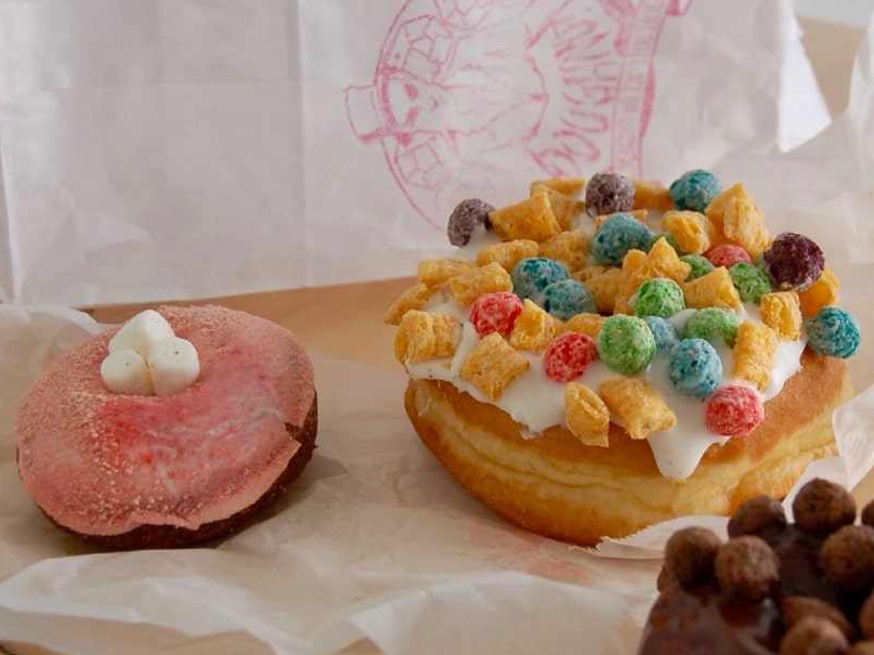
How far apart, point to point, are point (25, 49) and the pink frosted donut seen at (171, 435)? around 12 centimetres
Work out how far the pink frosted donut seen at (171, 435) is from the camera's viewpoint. around 49 centimetres
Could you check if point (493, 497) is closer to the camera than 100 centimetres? yes
